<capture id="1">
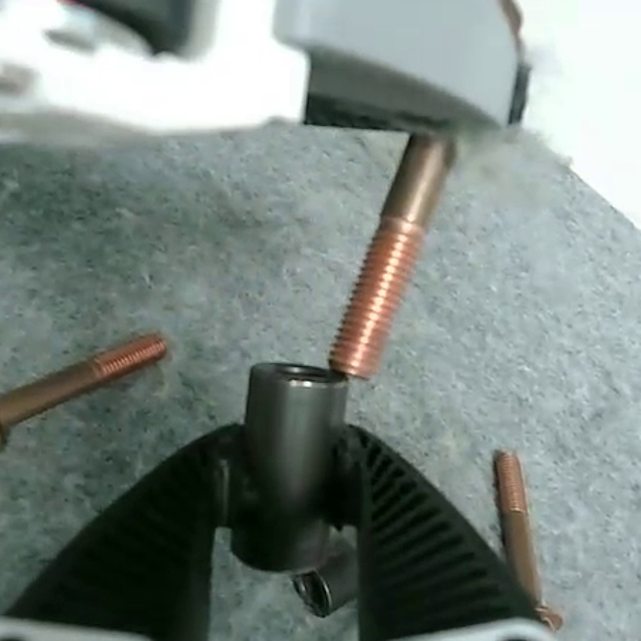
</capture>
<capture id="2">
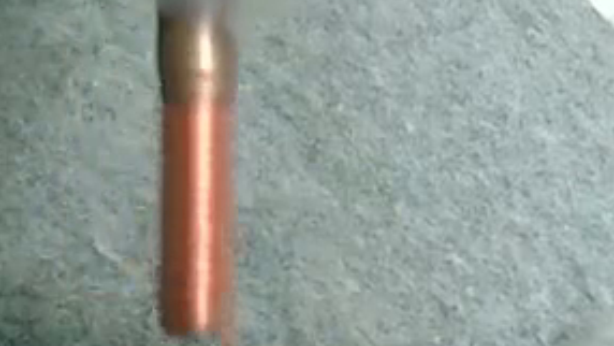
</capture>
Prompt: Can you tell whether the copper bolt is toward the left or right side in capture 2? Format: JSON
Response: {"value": "left"}

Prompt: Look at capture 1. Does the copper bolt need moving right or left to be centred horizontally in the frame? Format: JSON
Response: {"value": "left"}

